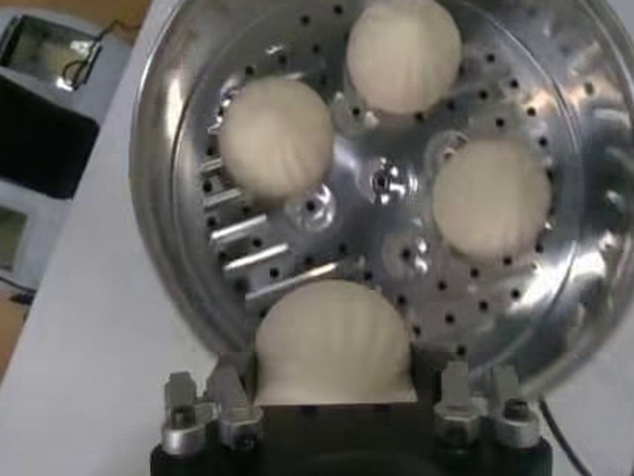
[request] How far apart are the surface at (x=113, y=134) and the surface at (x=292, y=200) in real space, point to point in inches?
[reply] 9.7
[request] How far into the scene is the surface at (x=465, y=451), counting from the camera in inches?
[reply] 5.7
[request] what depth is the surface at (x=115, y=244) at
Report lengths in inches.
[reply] 19.3
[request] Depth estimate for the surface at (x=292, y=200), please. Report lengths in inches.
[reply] 13.6
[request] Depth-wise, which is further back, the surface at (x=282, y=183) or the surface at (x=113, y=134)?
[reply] surface at (x=113, y=134)
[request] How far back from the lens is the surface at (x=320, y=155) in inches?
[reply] 12.8
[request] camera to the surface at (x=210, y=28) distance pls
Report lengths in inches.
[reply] 12.4
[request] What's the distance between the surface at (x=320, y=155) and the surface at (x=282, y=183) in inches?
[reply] 1.2
